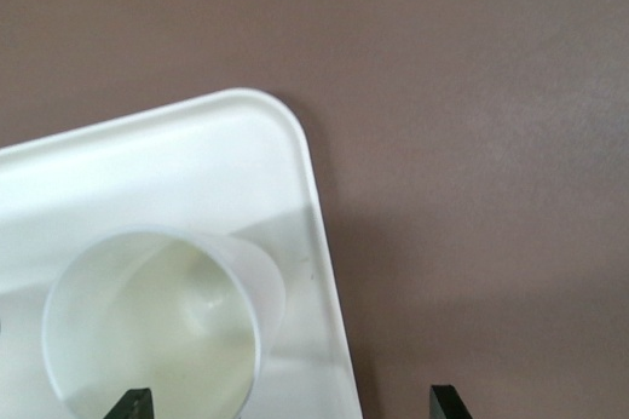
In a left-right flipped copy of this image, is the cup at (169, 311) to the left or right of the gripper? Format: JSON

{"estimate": "right"}

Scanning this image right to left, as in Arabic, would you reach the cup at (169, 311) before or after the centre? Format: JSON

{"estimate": "after"}

